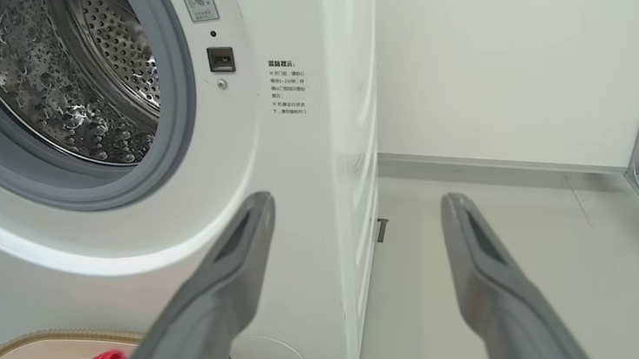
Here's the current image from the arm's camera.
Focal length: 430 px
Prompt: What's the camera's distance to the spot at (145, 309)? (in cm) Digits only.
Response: 50.5

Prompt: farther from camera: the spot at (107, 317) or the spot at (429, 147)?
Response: spot at (429, 147)

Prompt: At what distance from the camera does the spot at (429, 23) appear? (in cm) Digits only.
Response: 81.8

